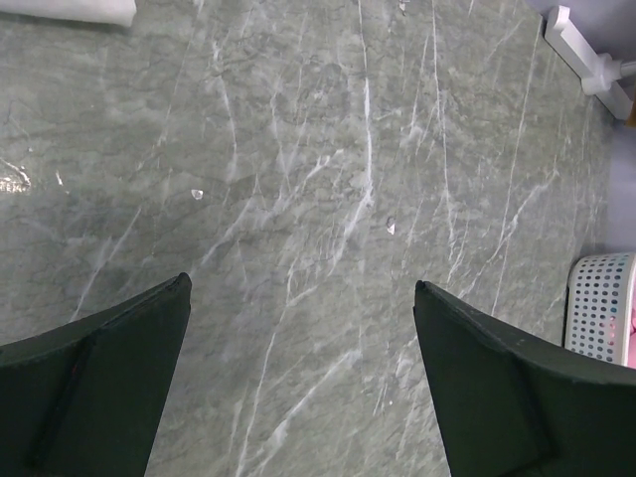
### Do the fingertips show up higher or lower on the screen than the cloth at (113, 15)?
In the photo, the fingertips appear lower than the cloth at (113, 15).

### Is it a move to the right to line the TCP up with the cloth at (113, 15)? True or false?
False

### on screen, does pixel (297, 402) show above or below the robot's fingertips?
In the camera image, pixel (297, 402) is below the robot's fingertips.

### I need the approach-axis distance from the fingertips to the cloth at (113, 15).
Along the tool axis, the cloth at (113, 15) sits beyond the tool tip by 4.7 inches.

